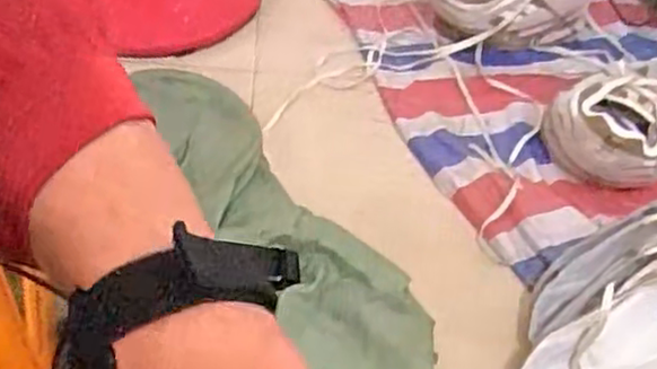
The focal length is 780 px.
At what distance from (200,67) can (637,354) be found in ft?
2.551

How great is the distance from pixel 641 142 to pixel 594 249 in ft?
0.700

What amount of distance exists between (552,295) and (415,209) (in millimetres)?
254

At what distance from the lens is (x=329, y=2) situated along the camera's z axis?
1.441 m

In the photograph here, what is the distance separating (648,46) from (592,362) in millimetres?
811

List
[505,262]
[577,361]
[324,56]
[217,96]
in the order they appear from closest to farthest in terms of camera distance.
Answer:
[577,361] → [505,262] → [217,96] → [324,56]

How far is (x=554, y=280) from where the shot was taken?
2.938ft

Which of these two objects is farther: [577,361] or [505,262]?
[505,262]

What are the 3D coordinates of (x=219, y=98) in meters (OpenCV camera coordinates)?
(-0.159, -0.125, 1.120)

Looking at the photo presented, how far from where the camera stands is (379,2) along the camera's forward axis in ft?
4.793

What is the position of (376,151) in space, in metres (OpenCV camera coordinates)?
(0.071, -0.049, 1.157)

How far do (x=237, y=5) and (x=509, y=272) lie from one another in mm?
704

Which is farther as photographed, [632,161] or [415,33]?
[415,33]

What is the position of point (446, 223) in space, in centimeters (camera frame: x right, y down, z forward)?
(15.8, 5.3, 105.5)

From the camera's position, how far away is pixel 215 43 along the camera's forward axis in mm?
1327

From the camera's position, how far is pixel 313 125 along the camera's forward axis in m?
1.231

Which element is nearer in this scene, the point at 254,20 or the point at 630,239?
the point at 630,239

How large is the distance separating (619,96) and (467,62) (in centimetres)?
33.0

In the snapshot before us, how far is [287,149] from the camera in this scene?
1.196 metres

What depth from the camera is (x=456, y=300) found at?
38.20 inches

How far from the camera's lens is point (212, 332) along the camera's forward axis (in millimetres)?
226

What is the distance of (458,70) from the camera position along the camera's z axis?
1.288 metres

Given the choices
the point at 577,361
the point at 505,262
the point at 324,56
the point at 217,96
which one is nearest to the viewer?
the point at 577,361
